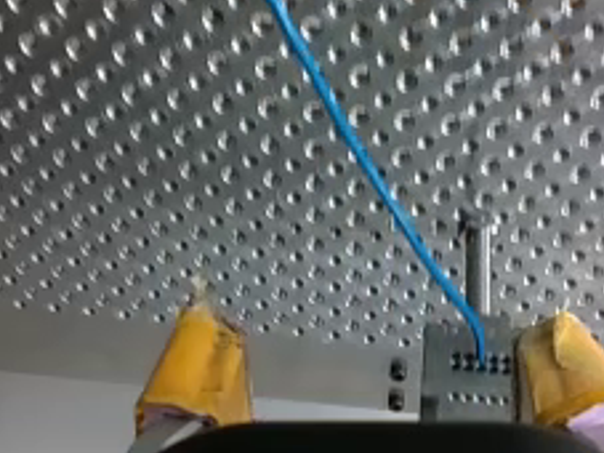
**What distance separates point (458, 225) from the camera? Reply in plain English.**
Measured from the camera, point (458, 225) is 0.382 meters away.

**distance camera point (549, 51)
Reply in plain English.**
Measured from the camera, point (549, 51) is 0.312 meters away.

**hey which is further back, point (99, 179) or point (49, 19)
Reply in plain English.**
Comparing how far point (99, 179) and point (49, 19) are from the camera, the farther is point (99, 179).

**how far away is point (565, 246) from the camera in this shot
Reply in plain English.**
The depth at point (565, 246) is 0.380 meters.

